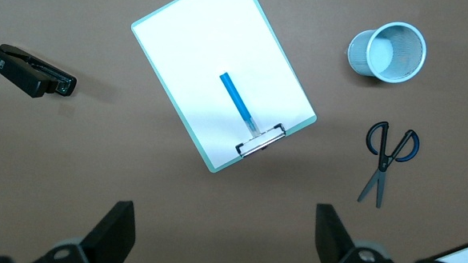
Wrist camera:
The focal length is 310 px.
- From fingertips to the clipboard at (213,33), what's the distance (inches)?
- Around 17.0 inches to the clipboard at (213,33).
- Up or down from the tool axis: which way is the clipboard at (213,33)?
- In the gripper frame, the vertical direction toward the clipboard at (213,33) is up.
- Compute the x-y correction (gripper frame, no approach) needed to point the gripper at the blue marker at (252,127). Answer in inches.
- Move the gripper 0.9 inches to the right and 1.5 inches down.
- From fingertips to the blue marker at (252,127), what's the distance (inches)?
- Around 15.8 inches to the blue marker at (252,127).
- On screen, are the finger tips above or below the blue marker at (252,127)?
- The finger tips appear below the blue marker at (252,127) in the photo.
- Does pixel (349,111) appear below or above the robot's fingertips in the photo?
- In the photo, pixel (349,111) is above the robot's fingertips.
